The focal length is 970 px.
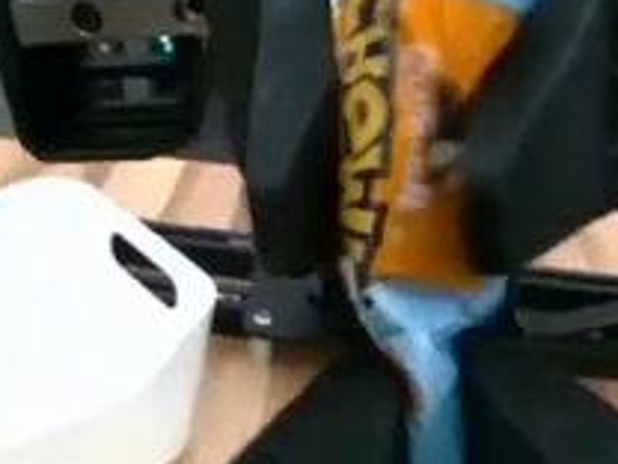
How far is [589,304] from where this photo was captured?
1.796ft

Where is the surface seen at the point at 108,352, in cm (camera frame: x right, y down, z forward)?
(-9.8, 5.9, 48.1)

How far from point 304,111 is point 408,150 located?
1.3 cm

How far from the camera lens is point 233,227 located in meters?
0.622

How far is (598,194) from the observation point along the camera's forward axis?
11.1cm

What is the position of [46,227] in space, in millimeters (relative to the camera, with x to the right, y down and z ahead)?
(-131, -3, 488)

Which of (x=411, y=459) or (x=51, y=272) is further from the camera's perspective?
(x=51, y=272)

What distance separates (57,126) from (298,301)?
0.328 meters

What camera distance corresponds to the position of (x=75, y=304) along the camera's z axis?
49.3 centimetres

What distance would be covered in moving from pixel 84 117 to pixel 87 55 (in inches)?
0.49

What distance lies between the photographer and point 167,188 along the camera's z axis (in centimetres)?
66.5

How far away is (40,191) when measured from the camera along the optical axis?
1.585 feet

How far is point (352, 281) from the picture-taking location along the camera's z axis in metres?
0.097

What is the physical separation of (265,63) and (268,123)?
0.036 feet

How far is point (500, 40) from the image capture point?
0.098 metres

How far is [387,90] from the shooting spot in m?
0.094

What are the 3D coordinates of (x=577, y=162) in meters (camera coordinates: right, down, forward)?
(0.029, -0.008, 0.103)

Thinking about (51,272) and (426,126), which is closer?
(426,126)

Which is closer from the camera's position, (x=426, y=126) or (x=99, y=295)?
(x=426, y=126)

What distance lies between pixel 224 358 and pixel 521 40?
42.1cm
